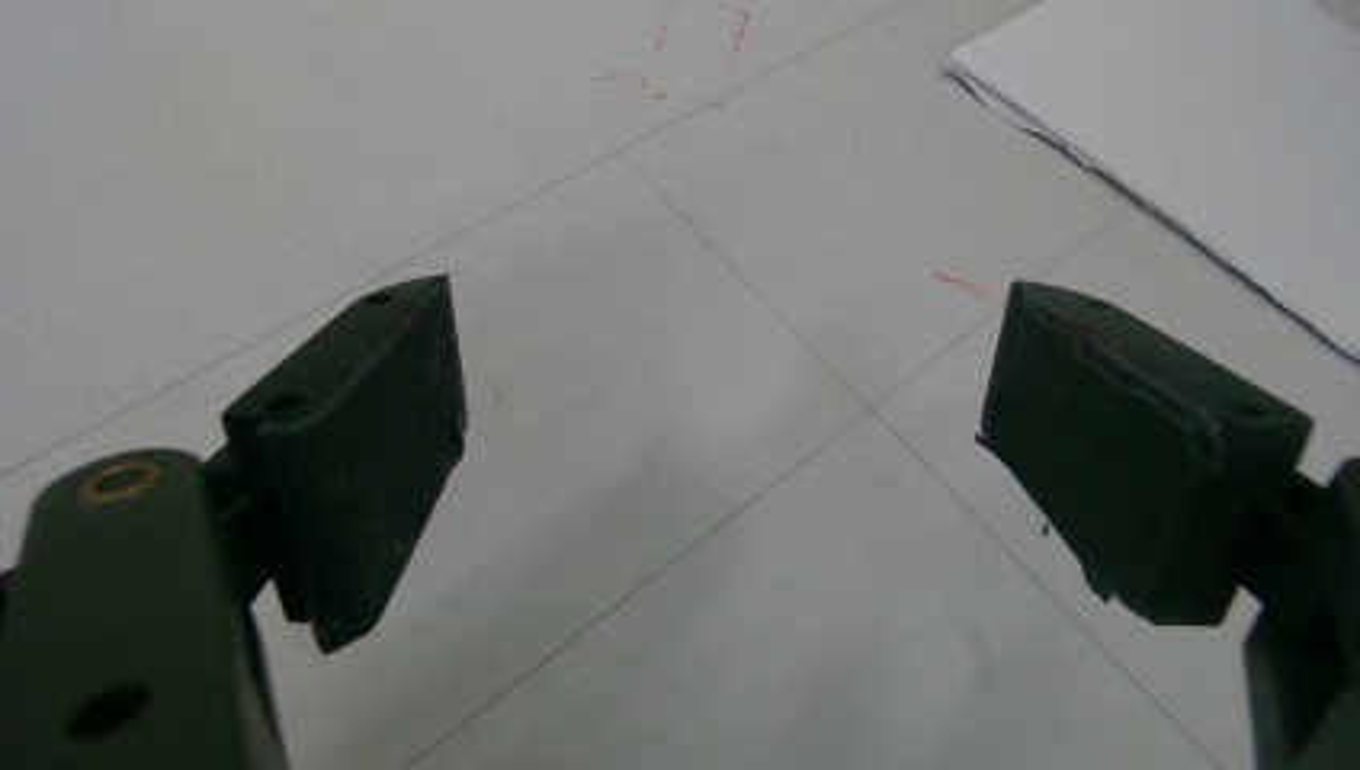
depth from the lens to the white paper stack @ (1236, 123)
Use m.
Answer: Approx. 0.189m.
